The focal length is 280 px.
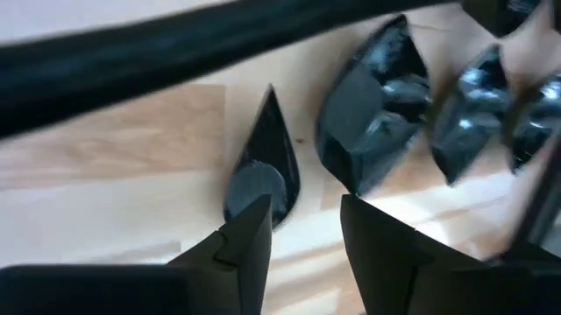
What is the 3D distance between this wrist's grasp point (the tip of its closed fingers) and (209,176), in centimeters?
7.2

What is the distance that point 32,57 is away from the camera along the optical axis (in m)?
0.110

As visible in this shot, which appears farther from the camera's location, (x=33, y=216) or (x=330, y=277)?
(x=330, y=277)

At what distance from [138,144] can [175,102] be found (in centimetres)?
2.7

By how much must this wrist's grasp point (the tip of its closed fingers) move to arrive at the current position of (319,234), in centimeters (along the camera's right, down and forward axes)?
(1.8, 3.9, 11.0)

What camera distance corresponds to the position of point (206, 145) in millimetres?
153

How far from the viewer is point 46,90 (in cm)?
11.5

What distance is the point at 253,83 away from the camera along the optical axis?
15.2 cm

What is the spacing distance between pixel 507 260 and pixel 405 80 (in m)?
0.411

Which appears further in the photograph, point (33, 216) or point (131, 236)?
point (131, 236)

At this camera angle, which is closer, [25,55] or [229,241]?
[229,241]

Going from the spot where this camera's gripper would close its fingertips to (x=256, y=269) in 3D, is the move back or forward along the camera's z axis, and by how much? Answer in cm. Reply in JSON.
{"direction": "back", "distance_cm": 3.3}

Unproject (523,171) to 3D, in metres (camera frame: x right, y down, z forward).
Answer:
(0.307, 0.015, 0.357)

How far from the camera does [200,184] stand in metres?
0.159

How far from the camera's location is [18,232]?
0.417 ft

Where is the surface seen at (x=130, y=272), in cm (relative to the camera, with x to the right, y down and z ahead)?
(-1.9, 1.4, 3.5)

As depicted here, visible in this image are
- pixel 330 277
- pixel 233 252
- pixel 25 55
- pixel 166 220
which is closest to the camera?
pixel 233 252

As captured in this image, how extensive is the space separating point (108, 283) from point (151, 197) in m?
0.123

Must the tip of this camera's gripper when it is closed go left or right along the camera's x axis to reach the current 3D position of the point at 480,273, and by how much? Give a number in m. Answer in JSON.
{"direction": "right", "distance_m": 0.019}

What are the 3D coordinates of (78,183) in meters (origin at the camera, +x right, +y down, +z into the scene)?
(-0.095, 0.011, 0.131)

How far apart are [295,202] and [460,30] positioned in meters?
0.181

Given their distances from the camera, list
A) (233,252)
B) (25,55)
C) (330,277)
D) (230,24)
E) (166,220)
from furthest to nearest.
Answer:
(330,277) > (166,220) > (230,24) > (25,55) > (233,252)

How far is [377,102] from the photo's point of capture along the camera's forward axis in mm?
169

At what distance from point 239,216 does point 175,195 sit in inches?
3.30

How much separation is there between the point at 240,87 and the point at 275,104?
25 mm

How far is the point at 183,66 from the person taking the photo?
13.4cm

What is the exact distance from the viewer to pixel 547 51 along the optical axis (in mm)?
280
